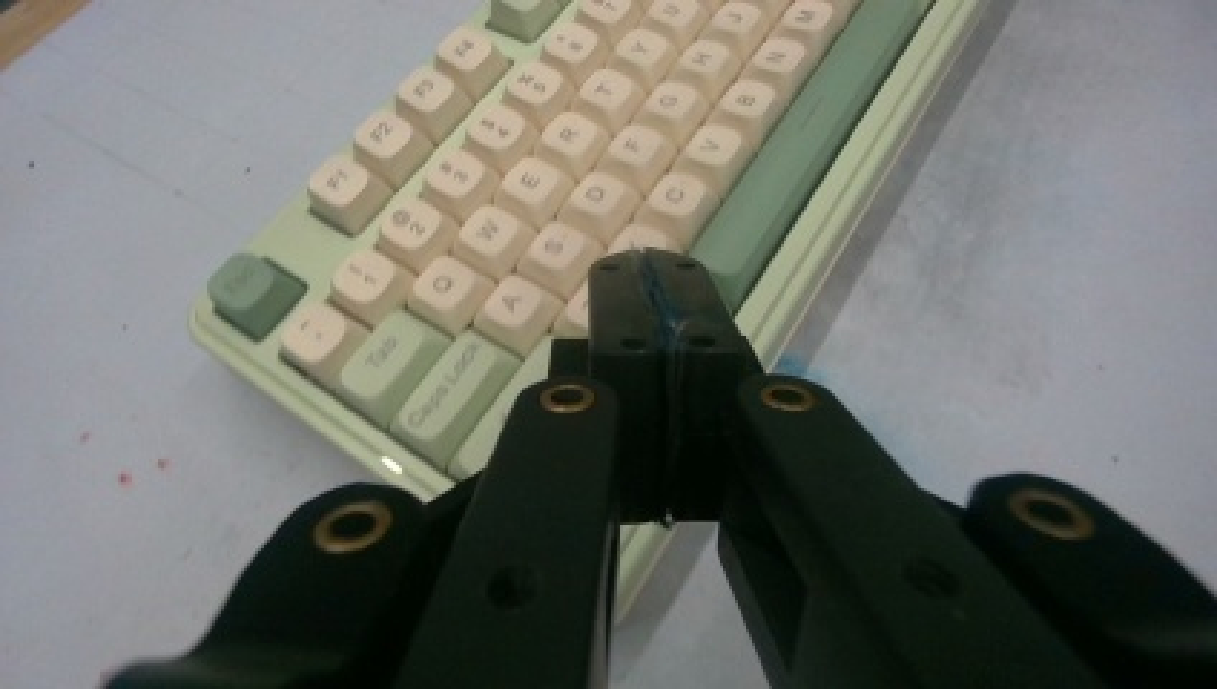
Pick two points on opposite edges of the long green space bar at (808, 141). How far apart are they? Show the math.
Actual size ≈ 1.7 cm
Endpoints: (779, 123), (832, 157)
Apparent size = sqrt((832 - 779)^2 + (157 - 123)^2) = 63 px
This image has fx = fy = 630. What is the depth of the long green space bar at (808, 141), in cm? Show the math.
Depth = focal length * actual size / apparent size = 630 * 1.7 / 63 = 17.0 cm
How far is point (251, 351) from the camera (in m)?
0.163
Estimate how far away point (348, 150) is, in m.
0.182
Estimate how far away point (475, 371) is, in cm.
14.8
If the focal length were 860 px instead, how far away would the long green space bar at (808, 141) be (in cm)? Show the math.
Depth = focal length * actual size / apparent size = 860 * 1.7 / 63 = 23.2 cm
